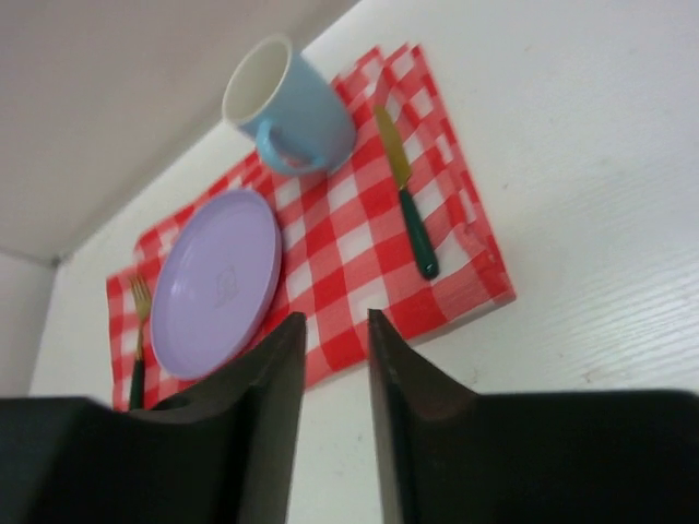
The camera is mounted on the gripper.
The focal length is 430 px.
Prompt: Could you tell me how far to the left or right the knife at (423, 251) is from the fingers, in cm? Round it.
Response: About 5 centimeters to the right.

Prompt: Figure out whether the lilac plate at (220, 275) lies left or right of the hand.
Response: Confirmed: left.

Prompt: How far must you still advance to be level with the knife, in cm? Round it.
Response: Approx. 11 centimeters.

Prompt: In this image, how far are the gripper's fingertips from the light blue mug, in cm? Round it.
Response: My estimate: 23 centimeters.

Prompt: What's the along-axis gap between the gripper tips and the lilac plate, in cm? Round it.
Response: 20 centimeters from the fingertips.

